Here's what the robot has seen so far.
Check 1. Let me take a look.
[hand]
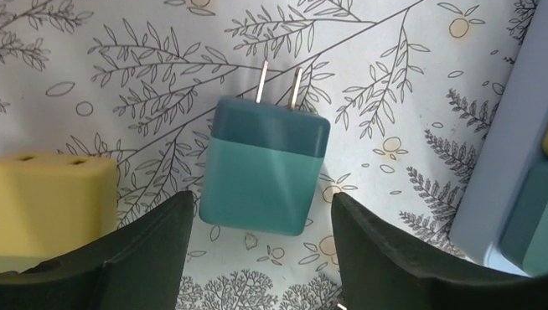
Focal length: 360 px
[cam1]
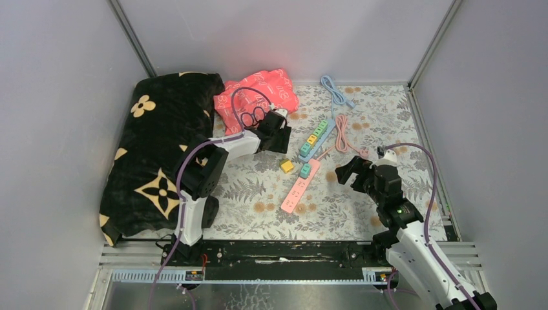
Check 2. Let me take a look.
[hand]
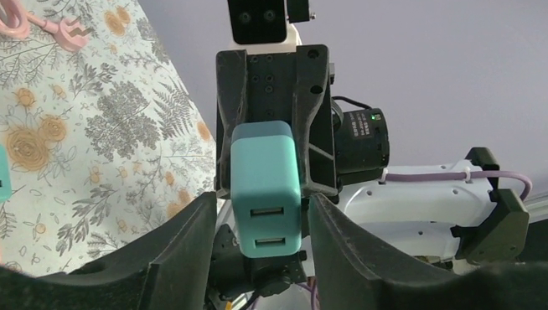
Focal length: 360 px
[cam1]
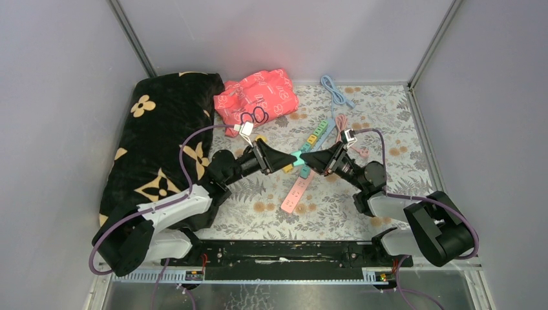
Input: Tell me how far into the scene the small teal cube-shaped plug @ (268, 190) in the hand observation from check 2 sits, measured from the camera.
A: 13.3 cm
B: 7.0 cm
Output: A
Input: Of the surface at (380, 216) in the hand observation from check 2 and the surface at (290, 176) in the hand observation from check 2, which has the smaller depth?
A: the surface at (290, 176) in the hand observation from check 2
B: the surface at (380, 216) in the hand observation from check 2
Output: A
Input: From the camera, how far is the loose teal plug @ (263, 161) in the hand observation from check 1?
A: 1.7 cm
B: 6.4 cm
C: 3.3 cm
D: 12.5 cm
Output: D
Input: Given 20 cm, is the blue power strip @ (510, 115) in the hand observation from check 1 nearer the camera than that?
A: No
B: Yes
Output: B
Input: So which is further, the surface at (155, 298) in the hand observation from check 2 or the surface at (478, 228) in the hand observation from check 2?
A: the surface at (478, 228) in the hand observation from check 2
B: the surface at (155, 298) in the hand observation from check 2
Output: A
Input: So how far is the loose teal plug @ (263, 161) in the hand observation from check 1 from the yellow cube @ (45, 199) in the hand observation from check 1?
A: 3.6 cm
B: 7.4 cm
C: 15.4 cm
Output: B
